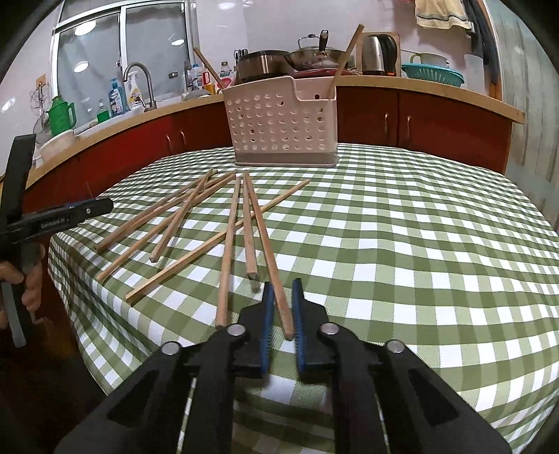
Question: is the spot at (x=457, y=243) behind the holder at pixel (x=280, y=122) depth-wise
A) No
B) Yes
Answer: A) No

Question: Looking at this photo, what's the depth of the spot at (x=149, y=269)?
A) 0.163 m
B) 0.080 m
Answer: A) 0.163 m

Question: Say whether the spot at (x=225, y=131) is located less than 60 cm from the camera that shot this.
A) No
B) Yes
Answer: A) No

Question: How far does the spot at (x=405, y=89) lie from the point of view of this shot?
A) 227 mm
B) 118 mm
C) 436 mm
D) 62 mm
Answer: C) 436 mm

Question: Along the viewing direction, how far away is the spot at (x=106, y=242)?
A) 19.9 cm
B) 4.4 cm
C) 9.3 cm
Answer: A) 19.9 cm

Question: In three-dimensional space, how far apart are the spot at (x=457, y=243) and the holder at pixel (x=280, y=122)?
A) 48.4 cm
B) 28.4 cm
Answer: B) 28.4 cm

